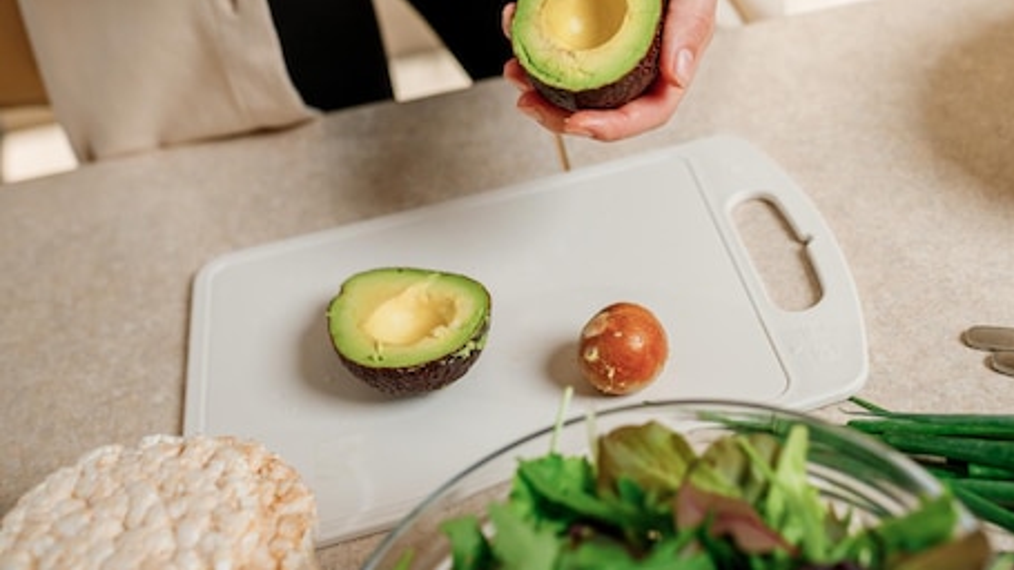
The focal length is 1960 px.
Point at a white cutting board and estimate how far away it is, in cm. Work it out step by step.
Pixel: (533, 323)
Opposite edges: (186, 390), (841, 257)
Size in pixels = √((841 − 186)² + (390 − 257)²) = 668 px
Real size ≈ 34.0 cm
Distance = focal length × real size / size in pixels = 1960 × 34.0 / 668 = 99.8 cm
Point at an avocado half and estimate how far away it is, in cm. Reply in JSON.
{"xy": [591, 25], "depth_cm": 100.5}
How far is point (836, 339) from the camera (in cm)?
96.1
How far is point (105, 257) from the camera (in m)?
1.09
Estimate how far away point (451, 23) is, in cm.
130.3
